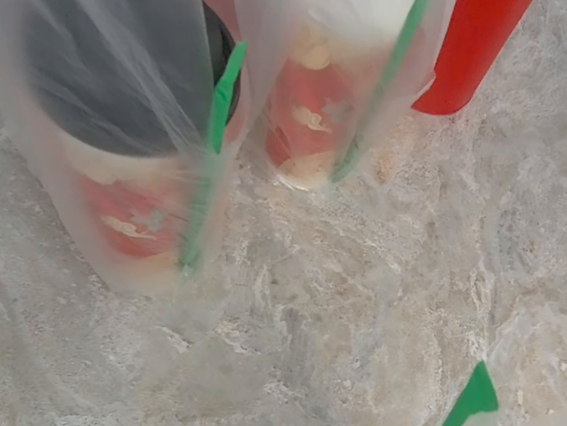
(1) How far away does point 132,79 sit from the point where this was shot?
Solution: 22.2 centimetres
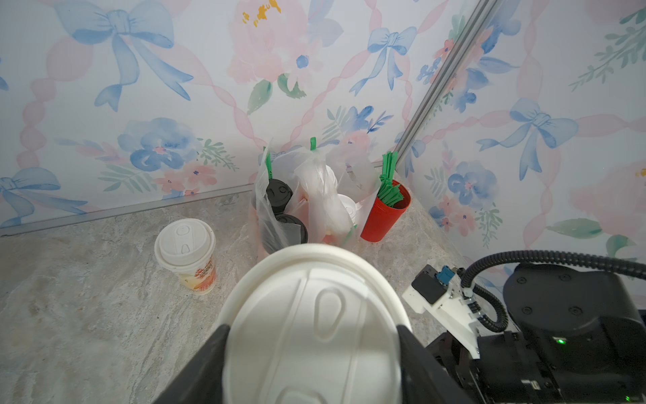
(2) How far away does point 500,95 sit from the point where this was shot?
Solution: 60.9 centimetres
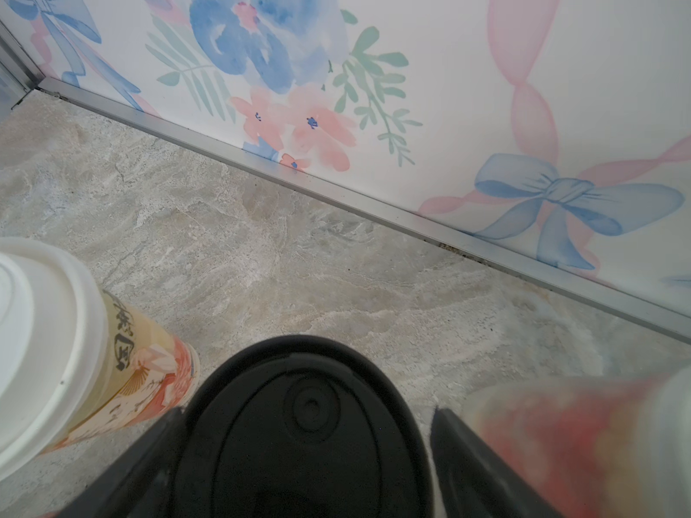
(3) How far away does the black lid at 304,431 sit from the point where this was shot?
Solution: 8.7 centimetres
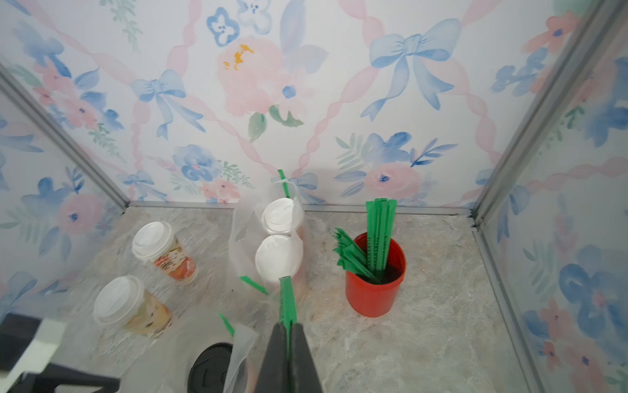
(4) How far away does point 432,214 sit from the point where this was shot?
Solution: 68.9 centimetres
